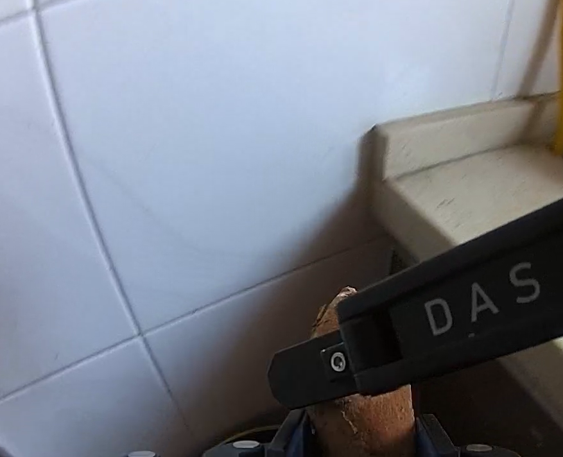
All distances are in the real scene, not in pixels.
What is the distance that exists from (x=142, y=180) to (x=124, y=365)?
160 millimetres

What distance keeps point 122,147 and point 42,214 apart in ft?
0.203

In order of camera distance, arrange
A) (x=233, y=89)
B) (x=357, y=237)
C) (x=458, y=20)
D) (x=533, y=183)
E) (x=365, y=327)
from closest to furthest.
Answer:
(x=365, y=327)
(x=233, y=89)
(x=458, y=20)
(x=533, y=183)
(x=357, y=237)

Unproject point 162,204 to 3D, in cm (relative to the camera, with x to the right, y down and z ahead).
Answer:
(-7.7, -1.7, 30.2)

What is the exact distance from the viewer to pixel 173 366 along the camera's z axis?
1.270 feet

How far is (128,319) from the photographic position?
13.34 inches

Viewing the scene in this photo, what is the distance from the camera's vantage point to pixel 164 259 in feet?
1.072

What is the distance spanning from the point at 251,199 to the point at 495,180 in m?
0.192

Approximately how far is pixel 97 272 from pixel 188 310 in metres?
0.084

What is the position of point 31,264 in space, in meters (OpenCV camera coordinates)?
(-0.160, 0.016, 0.276)

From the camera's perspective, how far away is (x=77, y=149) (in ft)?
0.837

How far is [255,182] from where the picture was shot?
32.7 cm

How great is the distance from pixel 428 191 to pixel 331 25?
14.2 cm

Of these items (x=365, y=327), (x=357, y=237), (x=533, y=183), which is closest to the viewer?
(x=365, y=327)

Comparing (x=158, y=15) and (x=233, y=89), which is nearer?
(x=158, y=15)

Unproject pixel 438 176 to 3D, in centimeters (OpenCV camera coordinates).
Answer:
(12.1, -4.3, 36.1)

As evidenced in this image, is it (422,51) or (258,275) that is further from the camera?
(258,275)

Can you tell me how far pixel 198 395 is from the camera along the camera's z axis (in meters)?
0.425

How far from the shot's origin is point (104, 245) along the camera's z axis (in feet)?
0.975

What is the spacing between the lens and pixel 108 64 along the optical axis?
23.6 cm

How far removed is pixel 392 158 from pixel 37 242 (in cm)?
25.2

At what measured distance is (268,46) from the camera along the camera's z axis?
273 mm

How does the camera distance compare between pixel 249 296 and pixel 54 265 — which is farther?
pixel 249 296
